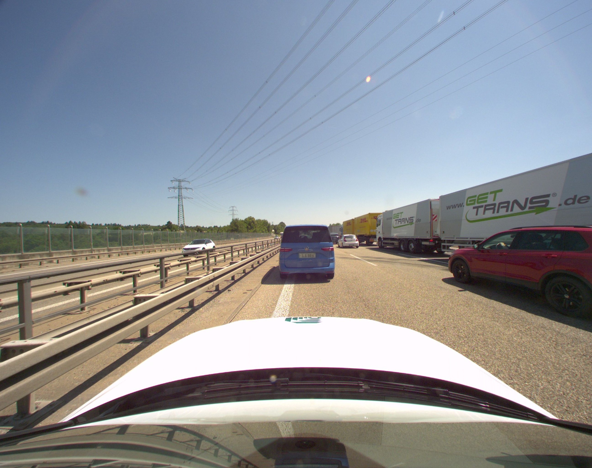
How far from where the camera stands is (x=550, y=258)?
14.0 feet

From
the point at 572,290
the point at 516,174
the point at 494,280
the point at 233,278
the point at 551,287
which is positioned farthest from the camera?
the point at 516,174

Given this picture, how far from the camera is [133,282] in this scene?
322 inches

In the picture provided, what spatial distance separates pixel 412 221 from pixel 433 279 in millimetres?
10041

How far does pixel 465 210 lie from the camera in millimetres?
10943

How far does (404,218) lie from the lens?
17410 mm

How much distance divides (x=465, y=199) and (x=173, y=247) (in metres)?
40.6

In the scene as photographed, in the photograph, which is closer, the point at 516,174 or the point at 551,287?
the point at 551,287

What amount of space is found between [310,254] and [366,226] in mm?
22871

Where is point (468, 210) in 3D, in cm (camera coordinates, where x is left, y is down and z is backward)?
(-817, -107, -1077)

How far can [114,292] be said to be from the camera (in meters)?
6.63

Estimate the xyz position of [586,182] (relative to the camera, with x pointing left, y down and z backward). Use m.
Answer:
(-8.10, -1.42, -6.28)

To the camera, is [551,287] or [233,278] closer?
[551,287]

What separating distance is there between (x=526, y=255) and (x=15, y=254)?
31.3 metres

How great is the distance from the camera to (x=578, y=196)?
6.49 meters

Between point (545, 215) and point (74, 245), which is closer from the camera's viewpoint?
point (545, 215)

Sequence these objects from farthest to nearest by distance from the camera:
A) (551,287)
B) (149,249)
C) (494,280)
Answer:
(149,249) > (494,280) > (551,287)

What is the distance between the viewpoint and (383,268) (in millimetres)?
9545

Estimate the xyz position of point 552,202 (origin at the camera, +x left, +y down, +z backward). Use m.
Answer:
(-8.16, -0.97, -7.17)

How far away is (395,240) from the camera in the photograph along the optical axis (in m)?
21.0

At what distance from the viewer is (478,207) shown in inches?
404

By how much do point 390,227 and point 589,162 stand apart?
46.5ft

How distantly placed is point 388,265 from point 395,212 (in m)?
10.2
